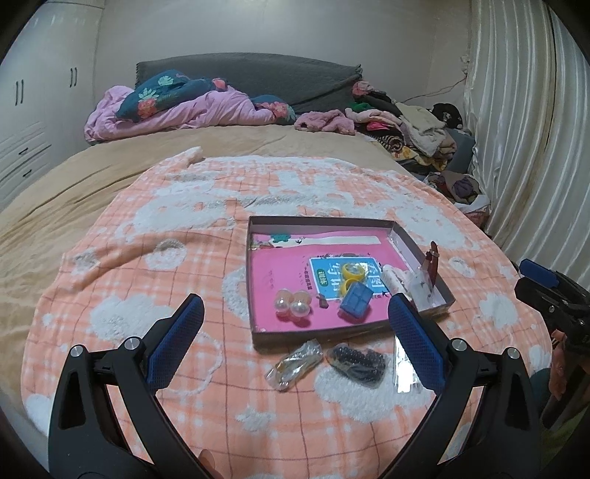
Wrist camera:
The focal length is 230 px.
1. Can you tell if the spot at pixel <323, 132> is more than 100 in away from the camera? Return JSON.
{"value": false}
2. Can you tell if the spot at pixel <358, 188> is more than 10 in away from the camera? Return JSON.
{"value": true}
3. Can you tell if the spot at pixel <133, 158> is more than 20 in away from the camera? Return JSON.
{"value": true}
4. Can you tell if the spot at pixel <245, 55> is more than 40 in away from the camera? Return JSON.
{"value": true}
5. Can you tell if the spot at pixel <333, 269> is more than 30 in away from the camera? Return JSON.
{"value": false}
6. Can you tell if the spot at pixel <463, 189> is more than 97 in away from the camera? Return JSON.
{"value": false}
